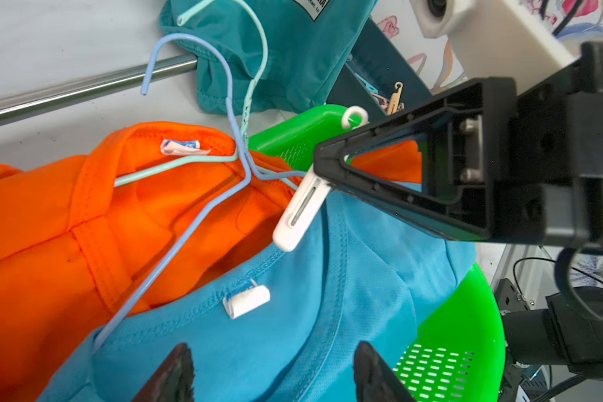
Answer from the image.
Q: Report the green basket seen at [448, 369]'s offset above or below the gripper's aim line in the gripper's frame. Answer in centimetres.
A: Down by 14.7 centimetres.
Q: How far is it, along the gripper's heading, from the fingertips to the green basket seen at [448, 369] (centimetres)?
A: Approx. 9.5 centimetres.
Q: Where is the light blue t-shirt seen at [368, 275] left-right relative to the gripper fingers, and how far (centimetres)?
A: Right by 6.8 centimetres.
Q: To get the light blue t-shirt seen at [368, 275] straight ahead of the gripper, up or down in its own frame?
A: Down.
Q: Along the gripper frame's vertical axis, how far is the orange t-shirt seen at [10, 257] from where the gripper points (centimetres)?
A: Up by 2.3 centimetres.
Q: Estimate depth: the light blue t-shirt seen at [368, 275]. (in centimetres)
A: Approx. 20.9 centimetres.
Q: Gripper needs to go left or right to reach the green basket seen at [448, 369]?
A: Right.
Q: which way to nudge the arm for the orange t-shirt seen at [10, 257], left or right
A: Left.
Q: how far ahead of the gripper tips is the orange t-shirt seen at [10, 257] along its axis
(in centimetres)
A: Approx. 2.1 centimetres.
